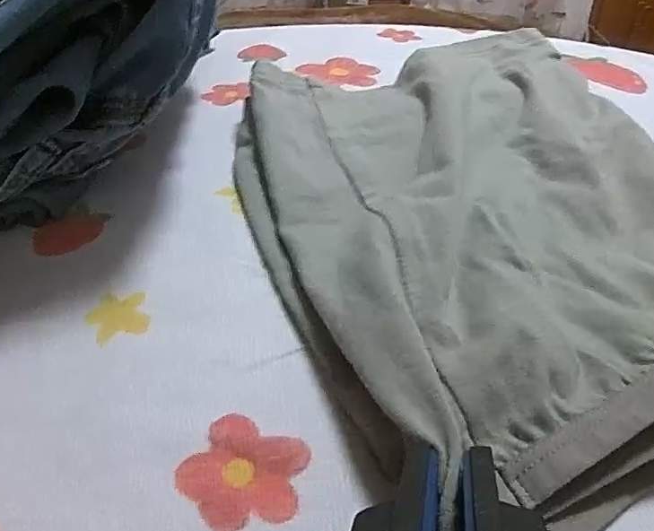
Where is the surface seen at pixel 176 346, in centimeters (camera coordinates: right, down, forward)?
(-5.1, 2.6, 18.0)

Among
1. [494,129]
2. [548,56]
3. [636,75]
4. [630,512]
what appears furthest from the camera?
[636,75]

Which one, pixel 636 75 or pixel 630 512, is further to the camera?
pixel 636 75

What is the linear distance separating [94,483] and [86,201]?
0.15 meters

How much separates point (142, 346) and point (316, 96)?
181 mm

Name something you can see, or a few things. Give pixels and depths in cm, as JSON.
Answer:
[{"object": "green pants", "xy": [512, 230], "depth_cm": 19.8}, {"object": "flowered sheet", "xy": [46, 373], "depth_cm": 17.1}]

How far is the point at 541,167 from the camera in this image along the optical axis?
23.2 cm

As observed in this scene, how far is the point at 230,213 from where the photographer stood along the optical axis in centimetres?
23.8

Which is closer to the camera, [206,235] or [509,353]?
[509,353]

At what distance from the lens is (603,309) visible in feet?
0.53

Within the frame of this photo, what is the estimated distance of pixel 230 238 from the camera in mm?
225

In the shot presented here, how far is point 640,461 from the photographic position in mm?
127

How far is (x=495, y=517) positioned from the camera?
0.282 ft

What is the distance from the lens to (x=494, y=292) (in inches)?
6.74

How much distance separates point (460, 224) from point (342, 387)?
0.252ft

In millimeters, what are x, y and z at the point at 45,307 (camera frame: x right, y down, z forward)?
(-110, 12, 195)

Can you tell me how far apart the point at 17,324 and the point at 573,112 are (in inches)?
10.73

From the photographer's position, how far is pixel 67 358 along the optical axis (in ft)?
0.58
